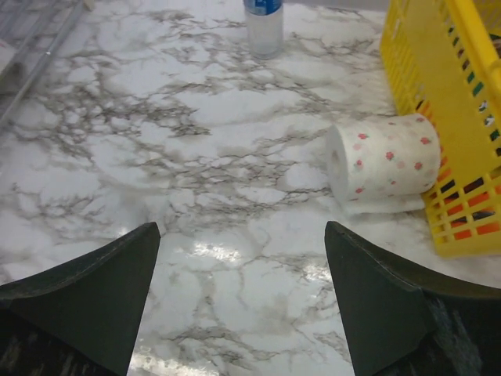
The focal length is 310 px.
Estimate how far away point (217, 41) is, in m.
0.59
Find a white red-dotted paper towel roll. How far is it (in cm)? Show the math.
Location: (383, 162)
Endpoints: (329, 173), (439, 158)
Apparent size = sqrt((439 - 329)^2 + (173 - 158)^2) = 111 px
Physical size ≈ 14.1 cm
Depth = focal length * physical size / apparent size = 310 * 14.1 / 111 = 39.4 cm
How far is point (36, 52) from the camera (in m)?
0.61
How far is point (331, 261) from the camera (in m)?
0.14
